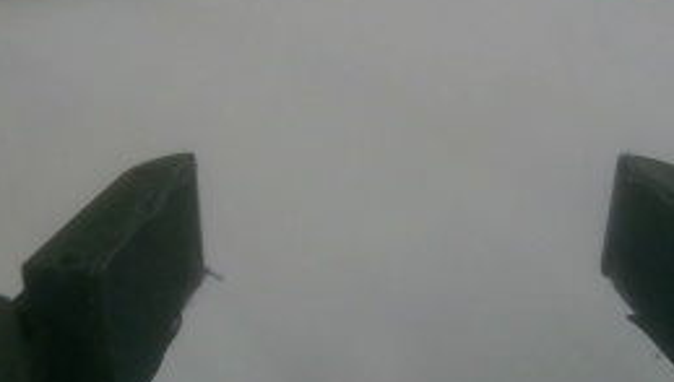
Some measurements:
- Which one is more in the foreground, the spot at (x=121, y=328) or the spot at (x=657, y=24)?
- the spot at (x=121, y=328)
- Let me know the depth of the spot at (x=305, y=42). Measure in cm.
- about 30.1 cm
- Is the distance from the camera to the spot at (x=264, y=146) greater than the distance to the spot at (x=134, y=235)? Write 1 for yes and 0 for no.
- 1
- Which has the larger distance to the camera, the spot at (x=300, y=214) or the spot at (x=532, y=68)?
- the spot at (x=532, y=68)
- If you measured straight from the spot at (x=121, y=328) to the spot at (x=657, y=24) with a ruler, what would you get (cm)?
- about 37.1 cm
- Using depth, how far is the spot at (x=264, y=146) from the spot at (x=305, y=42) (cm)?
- about 9.3 cm
